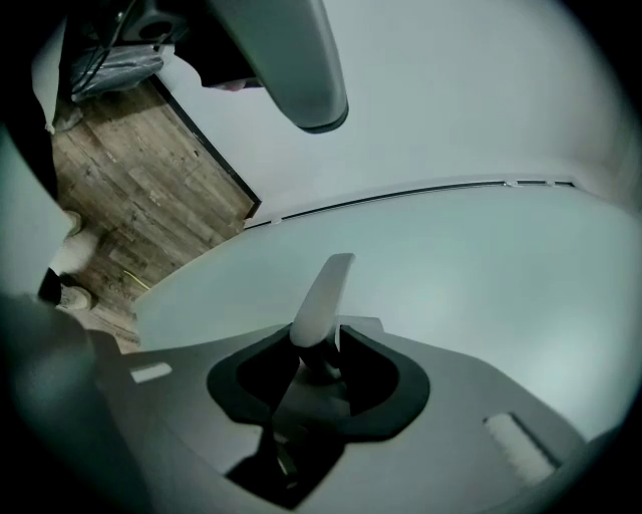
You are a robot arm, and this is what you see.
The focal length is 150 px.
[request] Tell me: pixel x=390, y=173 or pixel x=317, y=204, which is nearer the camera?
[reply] pixel x=390, y=173
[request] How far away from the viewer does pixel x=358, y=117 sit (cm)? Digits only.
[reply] 49.7
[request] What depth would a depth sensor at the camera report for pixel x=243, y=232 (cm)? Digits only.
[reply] 90.7
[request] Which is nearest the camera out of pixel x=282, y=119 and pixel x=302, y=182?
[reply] pixel x=282, y=119
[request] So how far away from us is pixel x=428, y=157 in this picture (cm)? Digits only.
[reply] 51.1
